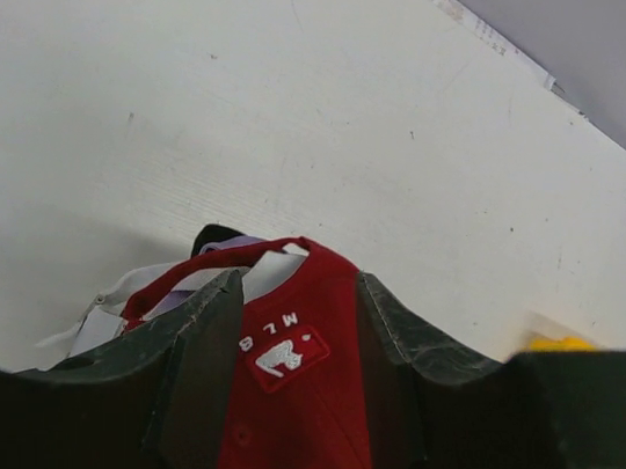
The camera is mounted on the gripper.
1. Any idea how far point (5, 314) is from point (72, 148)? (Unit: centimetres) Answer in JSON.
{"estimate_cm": 14.7}
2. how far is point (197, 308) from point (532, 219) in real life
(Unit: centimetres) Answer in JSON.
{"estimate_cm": 63.5}
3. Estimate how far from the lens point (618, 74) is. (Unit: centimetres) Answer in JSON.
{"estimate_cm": 62.5}
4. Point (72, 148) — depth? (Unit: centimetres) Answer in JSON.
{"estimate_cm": 38.8}
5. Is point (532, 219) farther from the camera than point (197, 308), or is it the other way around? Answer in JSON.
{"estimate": "point (532, 219)"}
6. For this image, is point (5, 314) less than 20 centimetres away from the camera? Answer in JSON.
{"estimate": false}
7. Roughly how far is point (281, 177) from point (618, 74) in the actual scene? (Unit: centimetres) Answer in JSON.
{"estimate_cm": 51.0}
